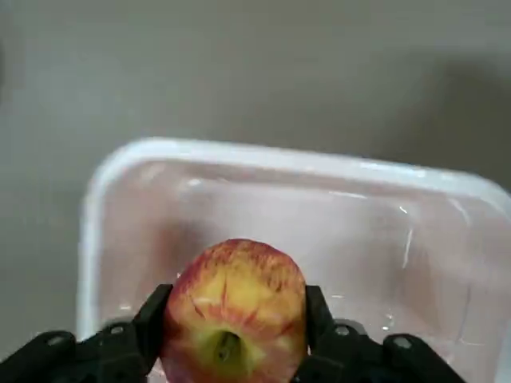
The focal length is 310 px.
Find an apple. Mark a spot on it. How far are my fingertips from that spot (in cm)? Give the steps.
Where the fingertips would meet: pixel (240, 296), depth ≈ 15.6 cm
Apple: pixel (235, 313), depth ≈ 11.4 cm
Ahead = object depth - fingertip depth = 11.4 - 15.6 = -4.2 cm
Right of the fingertips ≈ 0.0 cm
Down from the fingertips ≈ -0.7 cm
Straight-line distance = √(ahead² + right² + down²) = √((-4.2)² + 0.0² + (-0.7)²) = 4.3 cm
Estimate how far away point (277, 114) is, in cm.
35.5
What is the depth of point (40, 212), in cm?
39.6
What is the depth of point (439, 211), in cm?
32.6
